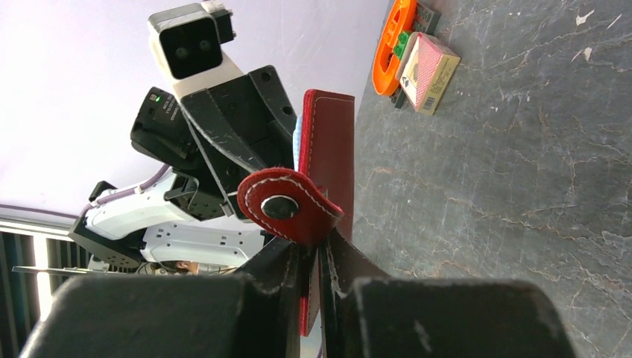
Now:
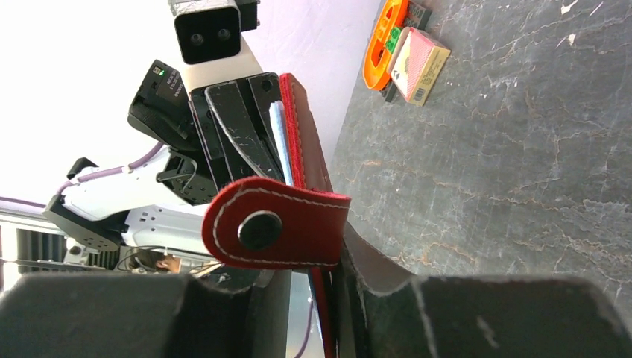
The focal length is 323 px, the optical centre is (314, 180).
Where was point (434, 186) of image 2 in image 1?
[446, 200]
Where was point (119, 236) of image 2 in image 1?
[138, 253]
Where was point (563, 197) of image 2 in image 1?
[579, 226]
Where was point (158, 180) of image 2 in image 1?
[165, 198]
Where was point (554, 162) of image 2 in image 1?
[570, 187]
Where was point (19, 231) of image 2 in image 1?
[48, 240]
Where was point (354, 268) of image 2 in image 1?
on the gripper
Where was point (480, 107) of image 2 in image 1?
[491, 120]
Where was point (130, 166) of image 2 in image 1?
[142, 187]
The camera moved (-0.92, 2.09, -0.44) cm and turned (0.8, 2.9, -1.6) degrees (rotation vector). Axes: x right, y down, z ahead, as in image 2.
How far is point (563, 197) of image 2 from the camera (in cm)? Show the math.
Match in image 1: (579, 226)
Lens distortion: small
Without the rotation = (579, 226) rotated by (-0.8, -2.9, 1.6) degrees = (552, 236)
Disparity in y = 236 - 197 = 39 px
Pixels from centre = 236 - 180 = 56 px
Depth = (focal length · move down - pixels from centre · move ahead) / disparity = (323 · 2.09 - 56 · (-0.44)) / 39 = (675.07 - (-24.64)) / 39 = 699.71 / 39 = 17.9 cm
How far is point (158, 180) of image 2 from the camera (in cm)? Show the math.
Match in image 1: (165, 198)
Lens distortion: small
Without the rotation = (165, 198) rotated by (-0.8, -2.9, 1.6) degrees = (144, 199)
Disparity in y = 199 - 180 = 19 px
Pixels from centre = 199 - 180 = 19 px
Depth = (focal length · move down - pixels from centre · move ahead) / disparity = (323 · 2.09 - 19 · (-0.44)) / 19 = (675.07 - (-8.36)) / 19 = 683.43 / 19 = 36.0 cm
